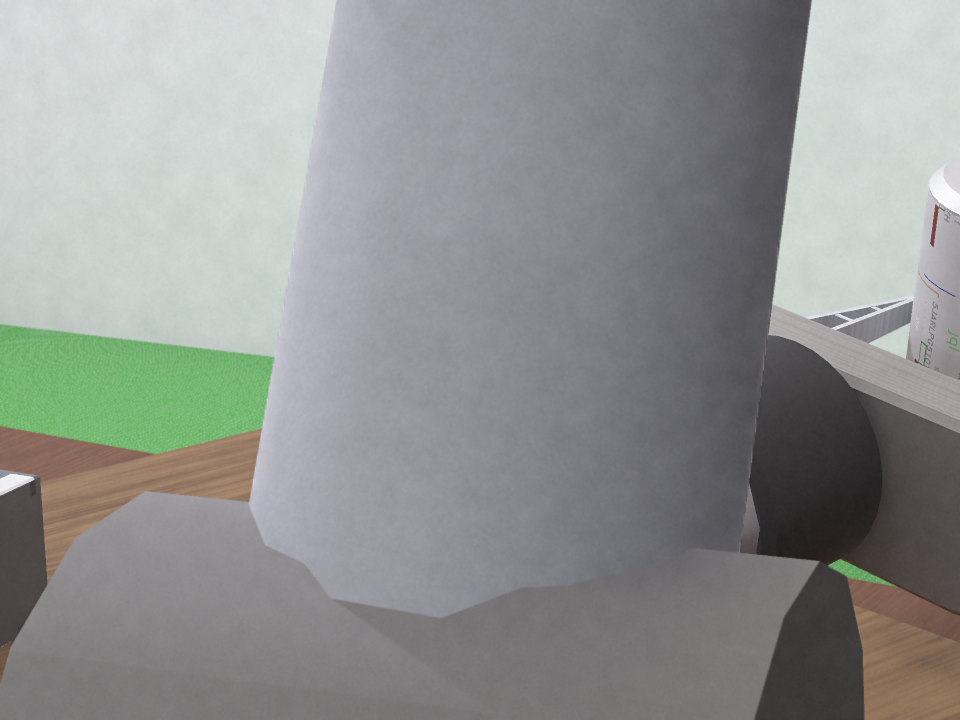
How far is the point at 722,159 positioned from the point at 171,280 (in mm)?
3994

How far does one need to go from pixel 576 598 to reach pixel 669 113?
0.062 meters

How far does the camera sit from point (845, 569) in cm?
313.0

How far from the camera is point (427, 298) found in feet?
0.967

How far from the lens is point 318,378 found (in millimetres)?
302

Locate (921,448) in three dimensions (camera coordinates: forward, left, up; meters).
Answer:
(0.687, -0.125, -0.025)

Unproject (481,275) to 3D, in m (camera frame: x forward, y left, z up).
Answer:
(0.293, 0.000, 0.010)

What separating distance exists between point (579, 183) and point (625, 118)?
10 millimetres

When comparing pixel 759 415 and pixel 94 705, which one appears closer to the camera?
pixel 94 705

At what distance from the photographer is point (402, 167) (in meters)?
0.300

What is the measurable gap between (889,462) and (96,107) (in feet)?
11.999

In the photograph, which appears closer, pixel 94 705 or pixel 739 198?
pixel 94 705

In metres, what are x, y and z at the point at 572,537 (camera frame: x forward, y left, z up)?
(0.287, -0.011, -0.021)

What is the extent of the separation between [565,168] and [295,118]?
12.450ft

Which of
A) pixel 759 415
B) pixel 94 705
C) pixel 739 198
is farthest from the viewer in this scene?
pixel 759 415

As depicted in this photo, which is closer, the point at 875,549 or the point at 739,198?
the point at 739,198

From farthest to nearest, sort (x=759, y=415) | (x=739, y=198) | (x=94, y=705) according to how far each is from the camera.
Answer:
1. (x=759, y=415)
2. (x=739, y=198)
3. (x=94, y=705)

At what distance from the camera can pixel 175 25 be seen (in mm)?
4120

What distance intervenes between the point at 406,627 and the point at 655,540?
33 mm

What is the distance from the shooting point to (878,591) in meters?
0.906

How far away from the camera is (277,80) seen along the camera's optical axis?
4.055 metres

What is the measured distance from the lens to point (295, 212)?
4.103 m

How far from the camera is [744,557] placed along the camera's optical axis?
293mm
